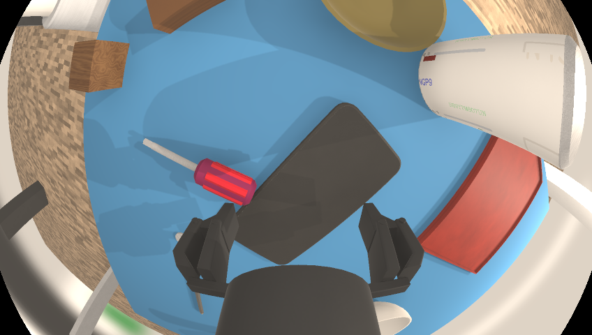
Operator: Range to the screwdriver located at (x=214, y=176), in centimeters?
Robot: approximately 13.0 centimeters
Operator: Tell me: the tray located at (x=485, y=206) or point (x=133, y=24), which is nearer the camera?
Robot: point (x=133, y=24)
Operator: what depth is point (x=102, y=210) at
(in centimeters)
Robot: approximately 17.0 centimeters
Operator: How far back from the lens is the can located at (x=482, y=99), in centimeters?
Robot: approximately 6.5 centimeters
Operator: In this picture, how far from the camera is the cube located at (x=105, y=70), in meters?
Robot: approximately 0.088 meters
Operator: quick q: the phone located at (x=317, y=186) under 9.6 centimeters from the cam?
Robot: no
